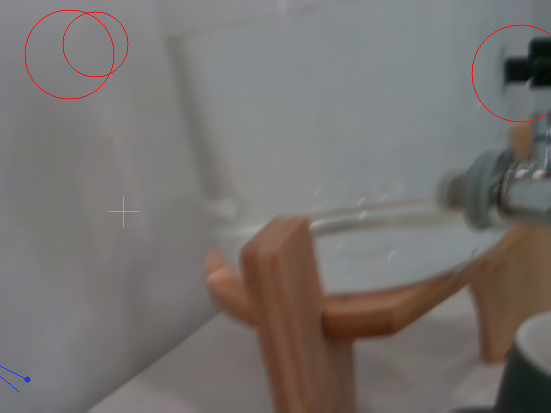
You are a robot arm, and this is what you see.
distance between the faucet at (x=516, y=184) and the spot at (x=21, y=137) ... 0.270 m
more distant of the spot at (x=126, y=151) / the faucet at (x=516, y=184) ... the spot at (x=126, y=151)
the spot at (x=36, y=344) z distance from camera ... 0.335 m
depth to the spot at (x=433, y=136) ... 0.222 m
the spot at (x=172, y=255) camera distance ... 0.415 m
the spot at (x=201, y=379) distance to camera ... 0.358 m
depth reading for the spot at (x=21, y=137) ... 0.316 m
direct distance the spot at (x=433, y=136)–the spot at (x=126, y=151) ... 0.228 m
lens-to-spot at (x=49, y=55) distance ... 0.324 m
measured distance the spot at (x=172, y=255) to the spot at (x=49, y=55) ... 0.169 m
